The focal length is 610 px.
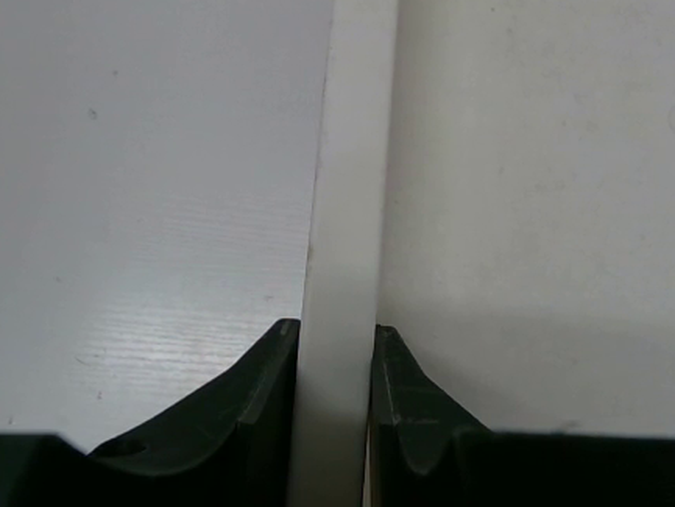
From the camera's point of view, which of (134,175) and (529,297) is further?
(134,175)

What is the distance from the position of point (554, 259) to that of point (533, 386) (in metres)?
0.033

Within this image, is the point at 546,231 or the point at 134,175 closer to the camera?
the point at 546,231

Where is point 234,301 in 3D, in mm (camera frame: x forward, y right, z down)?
(402, -67, 32)

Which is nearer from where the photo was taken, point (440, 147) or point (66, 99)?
point (440, 147)

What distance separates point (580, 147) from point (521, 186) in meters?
0.020

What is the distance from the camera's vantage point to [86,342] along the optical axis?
398 millimetres

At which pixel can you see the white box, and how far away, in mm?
(354, 124), 133 mm

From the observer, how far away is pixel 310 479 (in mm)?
116

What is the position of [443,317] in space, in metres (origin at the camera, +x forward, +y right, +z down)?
(0.157, 0.027, 0.017)

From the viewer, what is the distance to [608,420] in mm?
152

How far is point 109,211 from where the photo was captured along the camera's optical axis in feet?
1.363

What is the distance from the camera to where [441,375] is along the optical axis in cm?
15.4

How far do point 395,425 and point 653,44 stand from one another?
0.481 feet

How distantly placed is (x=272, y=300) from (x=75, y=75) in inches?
8.37

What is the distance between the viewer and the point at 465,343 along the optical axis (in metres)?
0.156

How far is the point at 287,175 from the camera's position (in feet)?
1.376

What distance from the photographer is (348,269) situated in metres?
0.126
